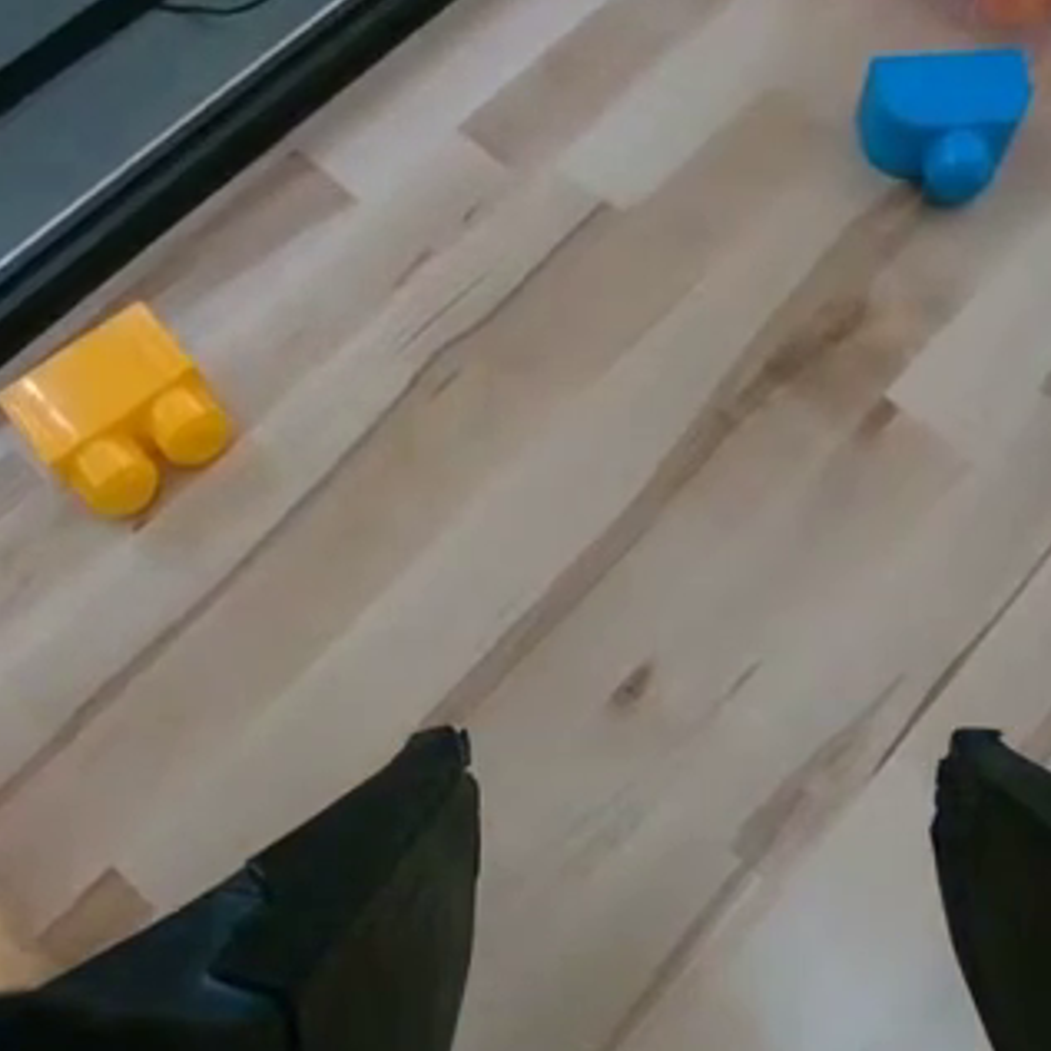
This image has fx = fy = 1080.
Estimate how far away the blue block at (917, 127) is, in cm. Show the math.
Physical span ≈ 6.5 cm
Edge pixels: (857, 127), (1019, 127)
Apparent span = 1019 - 857 = 162 px
Depth = focal length · physical span / apparent span = 1080 · 6.5 / 162 = 43.3 cm
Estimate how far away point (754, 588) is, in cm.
39.6
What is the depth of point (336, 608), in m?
0.393
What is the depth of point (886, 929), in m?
0.355
